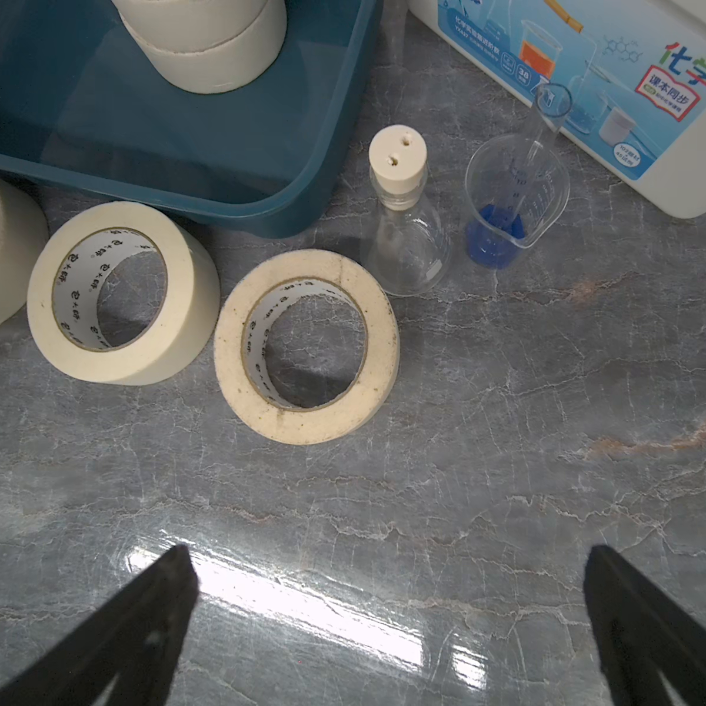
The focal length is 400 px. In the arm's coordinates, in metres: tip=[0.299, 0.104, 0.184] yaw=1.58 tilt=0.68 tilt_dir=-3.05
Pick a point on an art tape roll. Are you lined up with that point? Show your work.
Art tape roll: at (304, 273)
Spot straight below the gripper: (405, 482)
Offset right in the image ≈ -0.065 m
Offset up in the image ≈ 0.125 m
Image right, in the arm's axes = (cos(yaw), sin(yaw)) = (cos(1.58), sin(1.58)) = (-0.009, 1.000)
Image up, in the arm's axes = (-sin(yaw), cos(yaw)) = (-1.000, -0.009)
Move = offset right × image right + offset up × image up = -0.065 × (-0.009, 1.000) + 0.125 × (-1.000, -0.009) = (-0.124, -0.066) m
New position = tip + move = (0.299, 0.104) + (-0.124, -0.066) = (0.175, 0.038) m
Distance to move = √((-0.124)² + (-0.066)²) = 0.140 m
Lined up (within 0.02 m)? 0.140 ≥ 0.02, so no
